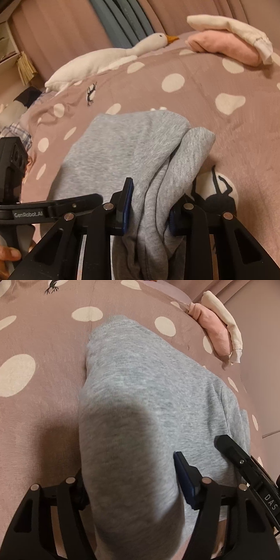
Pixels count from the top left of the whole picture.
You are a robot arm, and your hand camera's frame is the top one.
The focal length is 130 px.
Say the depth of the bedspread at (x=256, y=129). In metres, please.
0.144 meters
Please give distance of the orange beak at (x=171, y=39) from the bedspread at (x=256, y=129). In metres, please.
0.894 meters
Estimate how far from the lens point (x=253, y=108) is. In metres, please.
0.166 meters
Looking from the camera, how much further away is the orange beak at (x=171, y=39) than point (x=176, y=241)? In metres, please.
0.639 meters
